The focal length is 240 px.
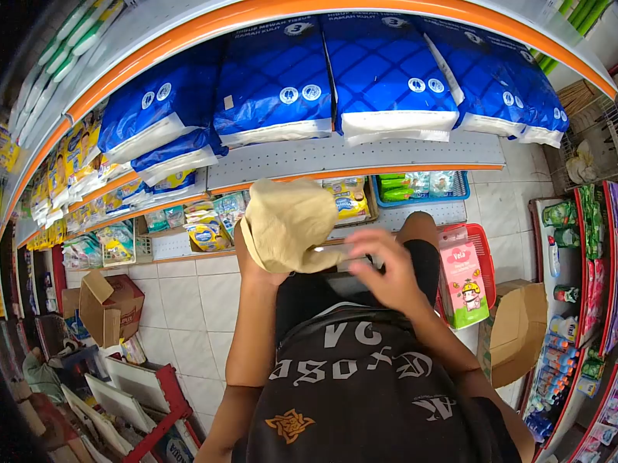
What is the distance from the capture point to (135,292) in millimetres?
1110

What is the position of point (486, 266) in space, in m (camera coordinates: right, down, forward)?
(0.745, 0.148, 0.787)

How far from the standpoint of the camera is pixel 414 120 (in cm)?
25.1

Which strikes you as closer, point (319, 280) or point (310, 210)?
point (310, 210)

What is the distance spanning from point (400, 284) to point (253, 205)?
218 millimetres

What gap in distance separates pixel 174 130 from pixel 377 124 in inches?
9.65

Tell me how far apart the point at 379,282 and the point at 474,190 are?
43.17 inches

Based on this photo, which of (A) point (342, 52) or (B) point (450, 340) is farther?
(B) point (450, 340)

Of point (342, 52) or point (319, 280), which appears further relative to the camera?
point (319, 280)

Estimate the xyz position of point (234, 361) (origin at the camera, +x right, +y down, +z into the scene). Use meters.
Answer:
(-0.128, 0.212, 0.334)

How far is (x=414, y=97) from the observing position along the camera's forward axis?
0.244 metres

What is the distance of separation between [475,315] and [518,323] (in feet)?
2.309

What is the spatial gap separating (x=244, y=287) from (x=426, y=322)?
27.8cm

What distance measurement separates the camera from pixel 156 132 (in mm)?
223

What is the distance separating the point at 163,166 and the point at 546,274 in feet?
5.623

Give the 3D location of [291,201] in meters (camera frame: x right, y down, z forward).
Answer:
(-0.021, -0.034, 0.270)

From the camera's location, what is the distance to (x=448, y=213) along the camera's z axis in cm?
85.3

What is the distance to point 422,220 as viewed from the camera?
700mm

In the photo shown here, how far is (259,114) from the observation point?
270mm

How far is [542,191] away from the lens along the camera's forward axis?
37.32 inches

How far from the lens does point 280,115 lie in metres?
0.274
